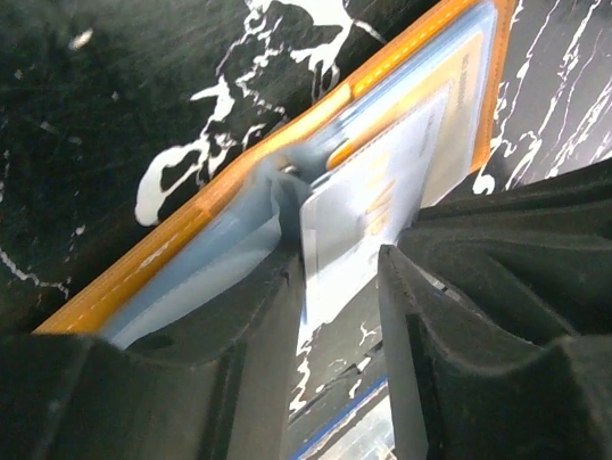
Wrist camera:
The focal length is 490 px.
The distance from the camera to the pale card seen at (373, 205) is 149 millimetres.
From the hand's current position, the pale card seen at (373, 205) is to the right.
